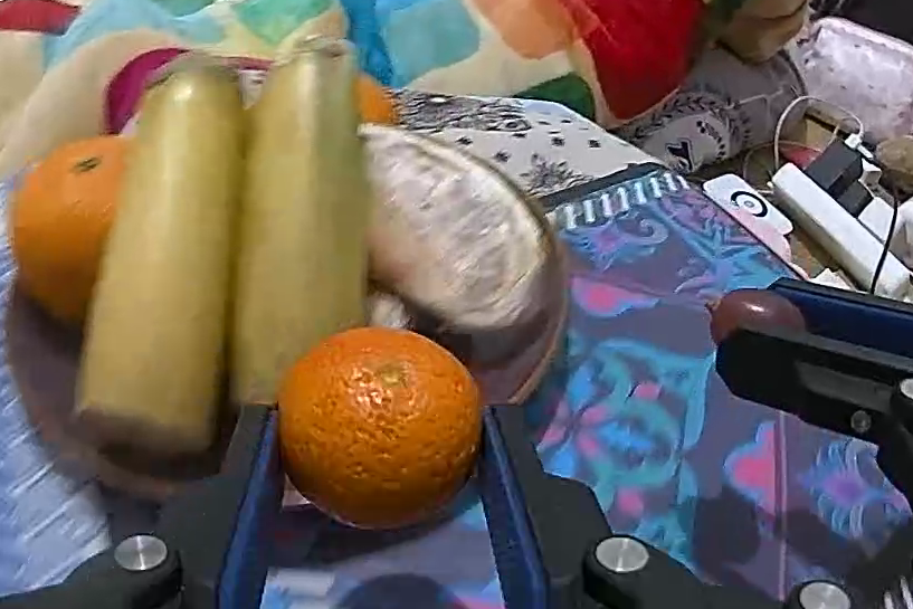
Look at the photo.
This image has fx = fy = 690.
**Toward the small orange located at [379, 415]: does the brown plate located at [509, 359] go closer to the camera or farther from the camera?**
closer

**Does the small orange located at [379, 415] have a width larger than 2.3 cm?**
Yes.

